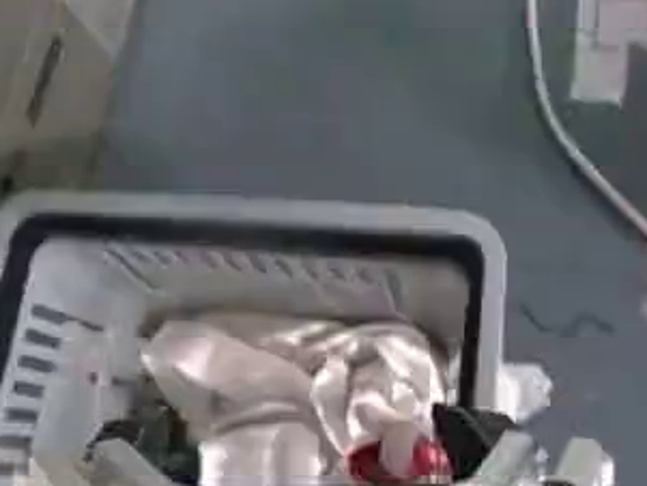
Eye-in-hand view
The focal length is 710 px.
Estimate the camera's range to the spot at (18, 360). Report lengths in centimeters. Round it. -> roughly 42 cm
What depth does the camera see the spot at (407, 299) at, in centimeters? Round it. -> roughly 42 cm
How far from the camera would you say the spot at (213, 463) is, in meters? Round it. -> roughly 0.45 m
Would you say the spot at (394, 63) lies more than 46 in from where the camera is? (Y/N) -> N
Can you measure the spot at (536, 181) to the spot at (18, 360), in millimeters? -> roughly 418 mm
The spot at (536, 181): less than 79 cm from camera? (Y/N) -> Y
